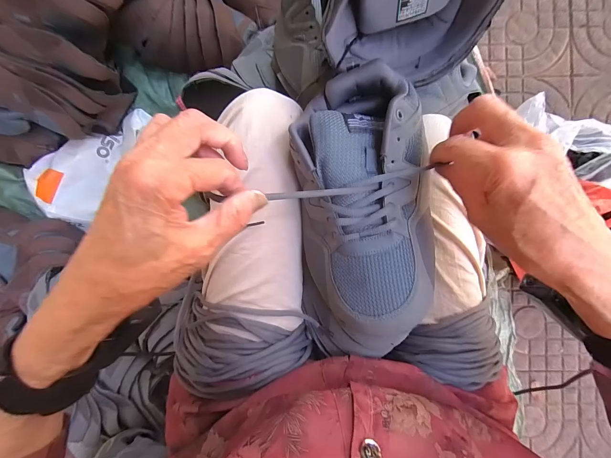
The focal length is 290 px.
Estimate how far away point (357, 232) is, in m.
0.24
